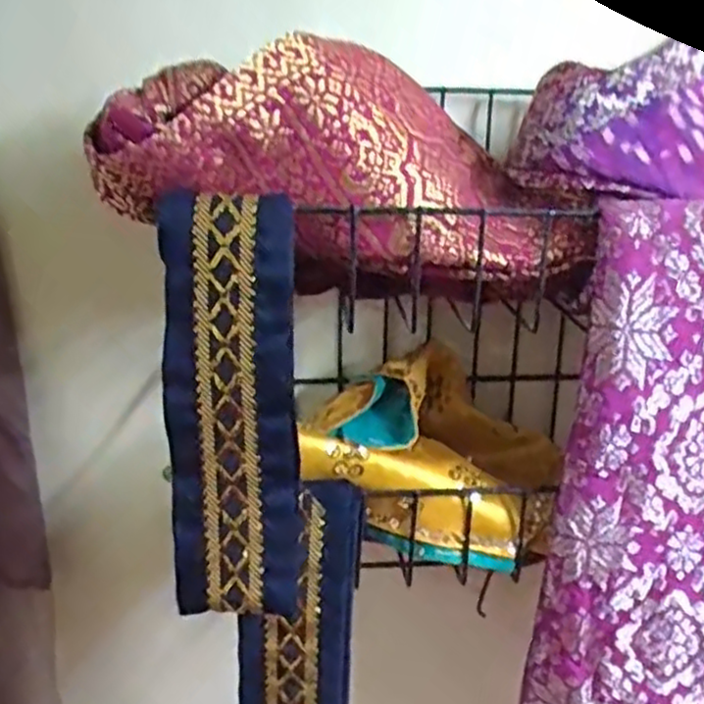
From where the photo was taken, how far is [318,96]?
298 millimetres

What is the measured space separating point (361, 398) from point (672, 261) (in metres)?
0.166

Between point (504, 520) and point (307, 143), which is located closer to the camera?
point (307, 143)

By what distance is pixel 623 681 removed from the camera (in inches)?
13.86

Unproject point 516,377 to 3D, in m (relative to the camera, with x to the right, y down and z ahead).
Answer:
(0.098, 0.016, 0.441)

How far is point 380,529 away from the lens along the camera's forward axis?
1.146ft

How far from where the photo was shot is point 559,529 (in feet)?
1.100

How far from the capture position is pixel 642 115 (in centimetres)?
30.6

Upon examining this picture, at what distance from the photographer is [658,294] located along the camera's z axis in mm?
307

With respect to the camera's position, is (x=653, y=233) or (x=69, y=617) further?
(x=69, y=617)

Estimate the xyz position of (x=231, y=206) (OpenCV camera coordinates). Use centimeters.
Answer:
(-4.6, -5.6, 28.2)

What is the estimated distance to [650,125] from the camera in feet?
1.005

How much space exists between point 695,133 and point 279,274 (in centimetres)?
18.4

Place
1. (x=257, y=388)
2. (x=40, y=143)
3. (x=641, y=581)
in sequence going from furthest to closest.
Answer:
(x=40, y=143), (x=641, y=581), (x=257, y=388)

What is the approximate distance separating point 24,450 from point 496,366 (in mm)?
268

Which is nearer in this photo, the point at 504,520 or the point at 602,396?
the point at 602,396

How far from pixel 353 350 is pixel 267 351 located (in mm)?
146

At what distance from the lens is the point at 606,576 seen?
1.101 feet

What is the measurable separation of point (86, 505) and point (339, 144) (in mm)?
272

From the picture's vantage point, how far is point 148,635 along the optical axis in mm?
470

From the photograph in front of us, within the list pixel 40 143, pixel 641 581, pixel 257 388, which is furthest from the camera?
pixel 40 143

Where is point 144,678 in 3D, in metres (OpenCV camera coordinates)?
(-0.136, 0.215, 0.483)

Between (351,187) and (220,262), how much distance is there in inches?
2.48
